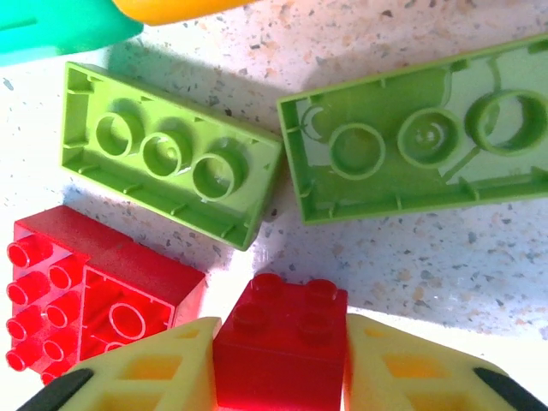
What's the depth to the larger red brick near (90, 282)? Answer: 101 millimetres
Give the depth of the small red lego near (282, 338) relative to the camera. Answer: 79 millimetres
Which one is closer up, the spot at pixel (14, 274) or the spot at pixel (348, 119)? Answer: the spot at pixel (348, 119)
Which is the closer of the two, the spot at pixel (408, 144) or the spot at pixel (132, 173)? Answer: the spot at pixel (408, 144)
